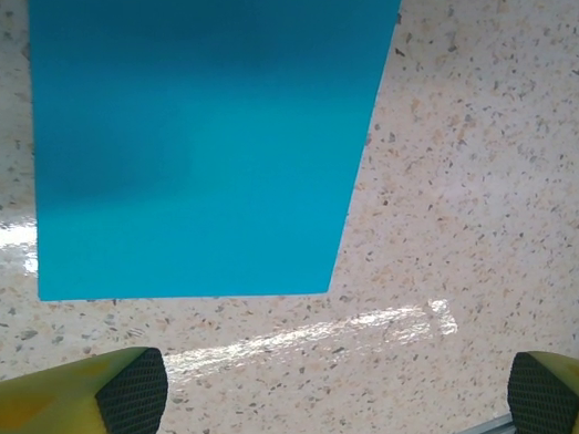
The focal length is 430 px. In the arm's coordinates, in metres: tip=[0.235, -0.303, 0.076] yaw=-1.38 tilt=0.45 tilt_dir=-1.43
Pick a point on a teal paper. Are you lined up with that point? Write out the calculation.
Teal paper: pixel (206, 78)
Where the gripper would land: (252, 228)
Gap right in the image: about -0.009 m
Gap up in the image: about 0.051 m
Image right, in the arm's axes = (cos(yaw), sin(yaw)) = (cos(-1.38), sin(-1.38)) = (0.190, -0.982)
Image up, in the arm's axes = (-sin(yaw), cos(yaw)) = (0.982, 0.190)
Move = gap right * image right + gap up * image up = -0.009 * (0.190, -0.982) + 0.051 * (0.982, 0.190) = (0.048, 0.019) m
Goal = tip + move = (0.235, -0.303) + (0.048, 0.019) = (0.283, -0.284) m
Length of the move = sqrt(0.048^2 + 0.019^2) = 0.052 m
Lined up (within 0.02 m)? 0.052 >= 0.02, so no
